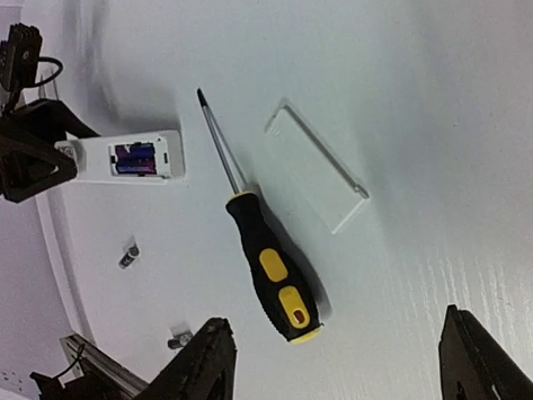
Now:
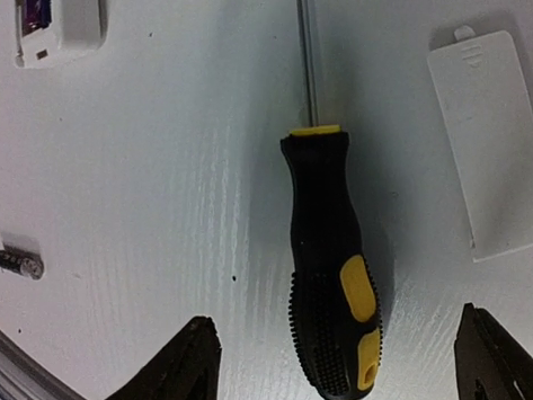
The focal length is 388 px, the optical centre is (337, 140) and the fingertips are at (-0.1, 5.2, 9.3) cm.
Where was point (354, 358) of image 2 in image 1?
[281, 307]
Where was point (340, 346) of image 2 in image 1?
[273, 302]
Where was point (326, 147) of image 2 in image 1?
[240, 202]
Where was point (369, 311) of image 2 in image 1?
[282, 275]
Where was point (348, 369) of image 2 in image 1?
[283, 315]
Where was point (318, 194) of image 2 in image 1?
[244, 225]
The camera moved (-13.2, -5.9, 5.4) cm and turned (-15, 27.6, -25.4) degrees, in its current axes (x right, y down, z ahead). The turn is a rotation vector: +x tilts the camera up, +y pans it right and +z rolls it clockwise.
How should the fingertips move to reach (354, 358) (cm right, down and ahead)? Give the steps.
Same point in image 1: (281, 307)
Lens distortion: noticeable, but triangulation still works here
With the camera's turn undone = (281, 307) rotated by (15, -27.6, 25.4) degrees = (13, 132)
Parallax in x = 13 - 354 = -341 px
Pixels from centre = 13 - 337 = -324 px
Depth = (focal length * move right - pixels from centre * move ahead) / parallax = (388 * (-13.2) - (-324) * 5.4) / (-341) = (-5121.6 - (-1749.6)) / (-341) = -3372 / (-341) = 9.9 cm
Right of the camera ~ 0.5 cm
Down from the camera ~ 6.2 cm
From the fingertips = (right, down, depth) - fingertips = (0.5, 6.2, 9.9) - (-0.1, 5.2, 9.3) = (0.6, 1.0, 0.6) cm
Would the fingertips close on that exact spot? maybe
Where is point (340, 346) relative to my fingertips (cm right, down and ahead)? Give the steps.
Same point in image 1: (273, 302)
Lens distortion: noticeable, but triangulation still works here
With the camera's turn undone = (273, 302) rotated by (15, -27.6, 25.4) degrees = (4, 123)
Parallax in x = 4 - 340 = -336 px
Pixels from centre = 4 - 337 = -333 px
Depth = (focal length * move right - pixels from centre * move ahead) / parallax = (388 * (-13.2) - (-333) * 5.4) / (-336) = (-5121.6 - (-1798.2)) / (-336) = -3323.4 / (-336) = 9.9 cm
Right of the camera ~ 0.1 cm
Down from the camera ~ 5.8 cm
From the fingertips = (right, down, depth) - fingertips = (0.1, 5.8, 9.9) - (-0.1, 5.2, 9.3) = (0.2, 0.6, 0.6) cm
Would the fingertips close on that exact spot? yes
